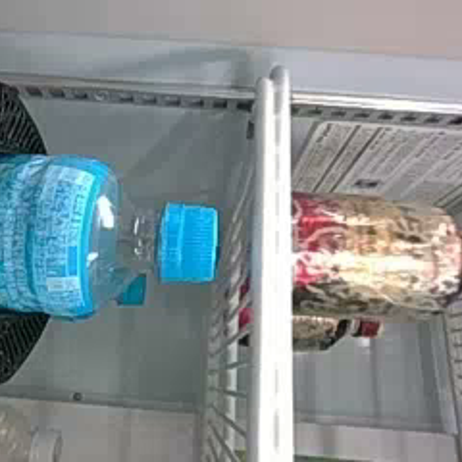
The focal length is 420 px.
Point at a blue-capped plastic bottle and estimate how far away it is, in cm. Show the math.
Pixel: (4, 231)
Edge pixels: (24, 311), (28, 157)
Size in pixels = √((28 − 24)² + (311 − 157)²) = 154 px
Physical size ≈ 5.8 cm
Distance = focal length × physical size ÷ size in pixels = 420 × 5.8 ÷ 154 = 15.8 cm
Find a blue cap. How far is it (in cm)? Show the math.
Pixel: (189, 226)
Edge pixels: (187, 205), (187, 282)
Size in pixels = 282 − 205 = 77 px
Physical size ≈ 3.1 cm
Distance = focal length × physical size ÷ size in pixels = 420 × 3.1 ÷ 77 = 16.9 cm
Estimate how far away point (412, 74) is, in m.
0.22
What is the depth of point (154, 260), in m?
0.17
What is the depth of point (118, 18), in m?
0.20
